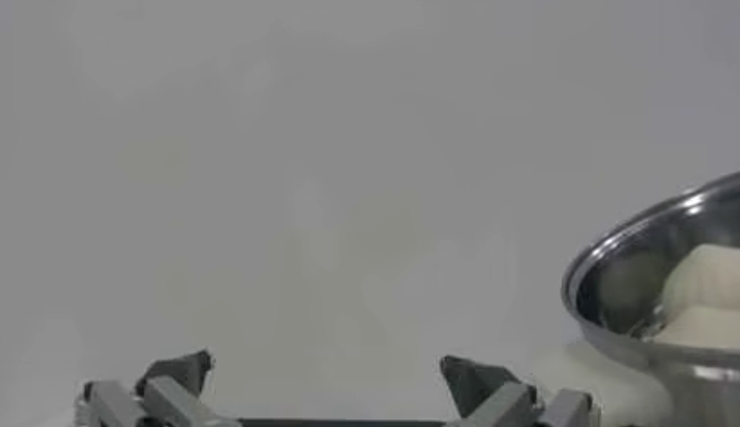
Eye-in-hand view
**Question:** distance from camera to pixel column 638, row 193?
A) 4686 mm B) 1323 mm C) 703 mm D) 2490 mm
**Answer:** C) 703 mm

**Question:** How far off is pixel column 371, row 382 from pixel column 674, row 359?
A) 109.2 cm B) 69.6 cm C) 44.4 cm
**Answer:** C) 44.4 cm

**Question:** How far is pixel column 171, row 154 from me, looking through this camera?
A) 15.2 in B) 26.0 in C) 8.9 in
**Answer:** B) 26.0 in

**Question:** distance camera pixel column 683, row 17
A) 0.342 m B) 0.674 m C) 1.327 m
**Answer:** B) 0.674 m

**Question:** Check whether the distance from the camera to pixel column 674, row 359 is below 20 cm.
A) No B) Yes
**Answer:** A) No

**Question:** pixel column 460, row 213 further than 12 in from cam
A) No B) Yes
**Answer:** B) Yes

